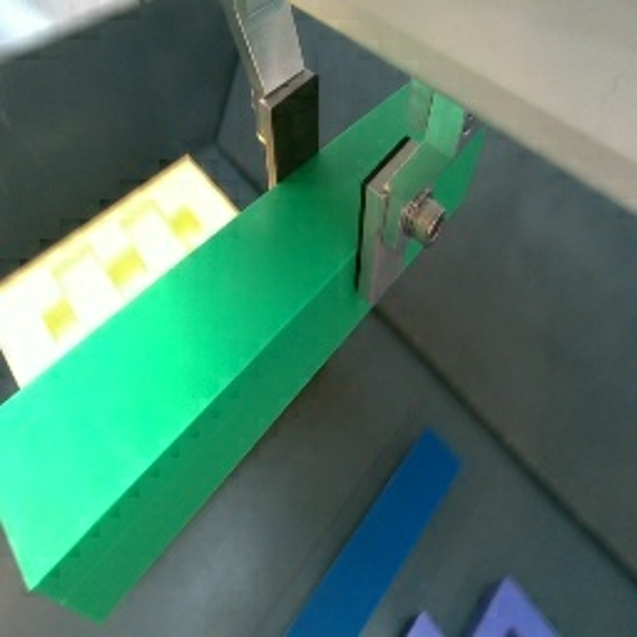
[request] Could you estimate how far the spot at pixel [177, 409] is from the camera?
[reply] 10.2 centimetres.
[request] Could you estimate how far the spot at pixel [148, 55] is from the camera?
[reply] 43.3 centimetres.
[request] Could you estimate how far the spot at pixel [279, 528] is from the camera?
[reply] 33.0 centimetres.
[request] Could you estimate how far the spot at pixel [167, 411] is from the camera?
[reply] 10.1 centimetres.
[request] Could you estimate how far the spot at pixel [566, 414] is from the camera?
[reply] 34.2 centimetres.
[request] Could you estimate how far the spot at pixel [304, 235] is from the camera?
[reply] 13.7 centimetres.
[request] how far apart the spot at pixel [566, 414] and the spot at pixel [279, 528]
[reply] 26.3 centimetres.
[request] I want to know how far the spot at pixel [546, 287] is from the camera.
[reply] 34.4 centimetres.
